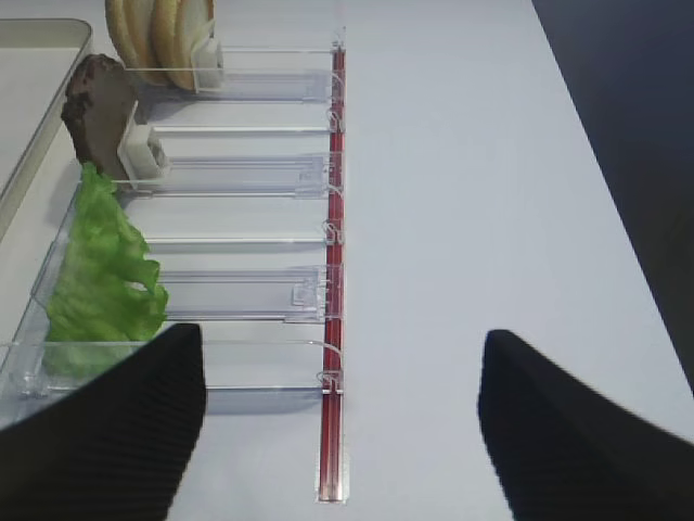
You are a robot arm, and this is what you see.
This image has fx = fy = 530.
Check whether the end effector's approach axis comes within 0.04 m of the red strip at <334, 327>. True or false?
False
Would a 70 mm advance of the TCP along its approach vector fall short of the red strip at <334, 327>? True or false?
True
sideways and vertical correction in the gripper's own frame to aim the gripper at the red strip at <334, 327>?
Left by 0.008 m and down by 0.098 m
